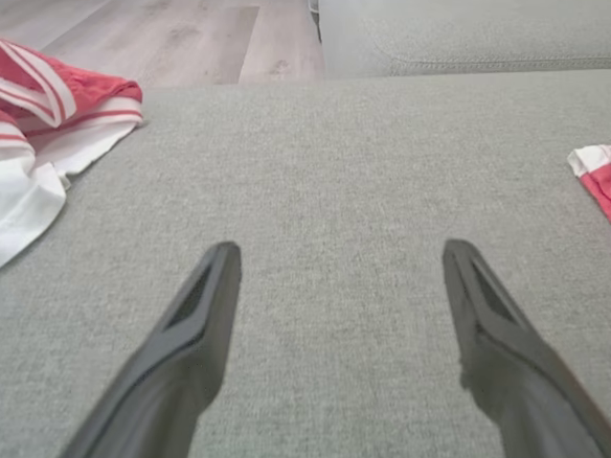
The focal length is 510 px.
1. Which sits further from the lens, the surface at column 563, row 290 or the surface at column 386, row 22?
the surface at column 386, row 22
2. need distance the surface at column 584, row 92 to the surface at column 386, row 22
about 0.385 m
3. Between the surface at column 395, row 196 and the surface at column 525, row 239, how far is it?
about 0.064 m
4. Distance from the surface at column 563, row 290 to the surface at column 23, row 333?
about 0.208 m
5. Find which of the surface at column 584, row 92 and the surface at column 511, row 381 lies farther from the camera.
the surface at column 584, row 92
